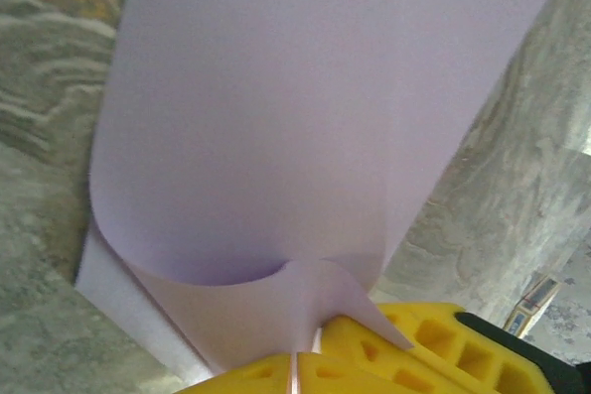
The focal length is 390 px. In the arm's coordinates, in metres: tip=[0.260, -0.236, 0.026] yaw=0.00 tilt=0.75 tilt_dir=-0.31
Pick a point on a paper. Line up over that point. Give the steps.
Paper: at (280, 128)
Where the gripper would land: (264, 345)
Gap right in the picture ≈ 0.010 m
Gap up in the picture ≈ 0.054 m
Picture right, in the arm's axes = (cos(yaw), sin(yaw)) = (cos(0.00), sin(0.00)) = (1.000, 0.000)
Picture up, in the arm's axes = (-sin(yaw), cos(yaw)) = (0.000, 1.000)
Move = gap right · picture right + gap up · picture up = 0.010 · (1.000, 0.000) + 0.054 · (0.000, 1.000) = (0.010, 0.054) m
Goal = tip + move = (0.260, -0.236) + (0.010, 0.054) = (0.270, -0.182) m
Distance to move = √(0.010² + 0.054²) = 0.055 m
Lined up before the move (within 0.02 m)? 0.055 ≥ 0.02, so no
